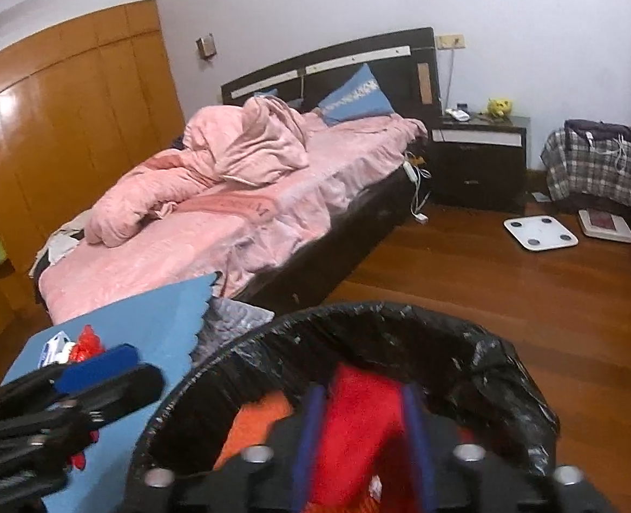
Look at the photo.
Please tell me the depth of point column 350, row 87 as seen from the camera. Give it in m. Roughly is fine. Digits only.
1.8
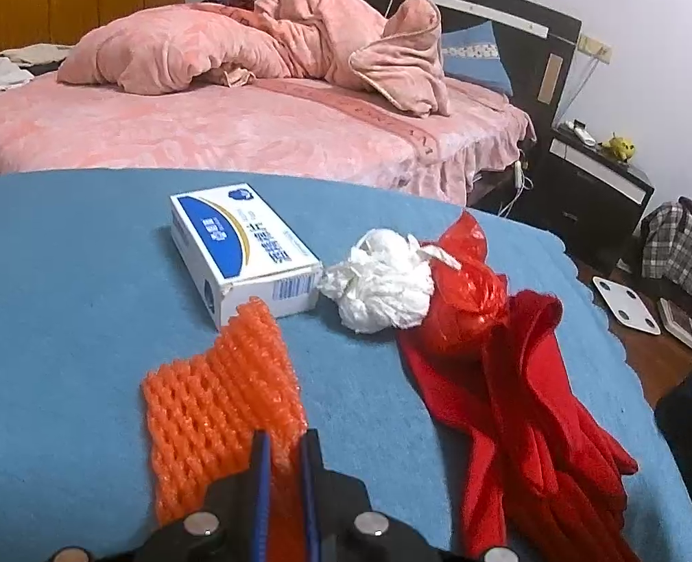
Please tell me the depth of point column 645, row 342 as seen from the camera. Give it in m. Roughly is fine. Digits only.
1.3
